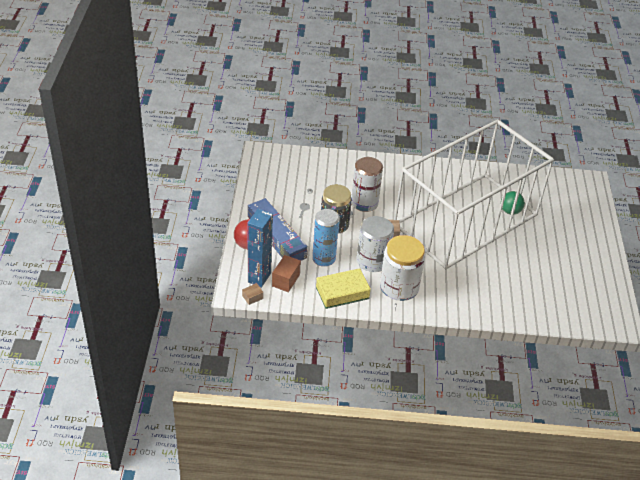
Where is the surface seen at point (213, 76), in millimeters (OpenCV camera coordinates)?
(-422, -648, 3750)

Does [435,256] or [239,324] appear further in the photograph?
[239,324]

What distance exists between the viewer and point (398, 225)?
2.167m

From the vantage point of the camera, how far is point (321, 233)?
203.5cm

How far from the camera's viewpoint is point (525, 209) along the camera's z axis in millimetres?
2208

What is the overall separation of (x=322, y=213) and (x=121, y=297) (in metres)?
0.611

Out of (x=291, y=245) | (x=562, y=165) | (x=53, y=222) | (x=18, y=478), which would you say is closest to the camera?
(x=291, y=245)

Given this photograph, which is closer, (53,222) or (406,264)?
(406,264)

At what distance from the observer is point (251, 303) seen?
201.9 centimetres

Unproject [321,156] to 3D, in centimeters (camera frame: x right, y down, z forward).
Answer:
(0.4, -21.0, 238.0)

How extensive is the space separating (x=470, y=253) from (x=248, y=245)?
52.1 cm

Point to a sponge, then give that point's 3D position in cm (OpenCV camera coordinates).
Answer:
(343, 288), at (5.0, 10.4, 202.2)

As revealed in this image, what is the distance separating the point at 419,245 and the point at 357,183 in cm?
26.9

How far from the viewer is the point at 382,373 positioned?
2759 mm

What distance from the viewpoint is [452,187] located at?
91.46 inches

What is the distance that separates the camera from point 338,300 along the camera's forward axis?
2.015 meters

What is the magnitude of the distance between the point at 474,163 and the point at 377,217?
0.353m

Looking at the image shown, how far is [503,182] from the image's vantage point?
2.309 m
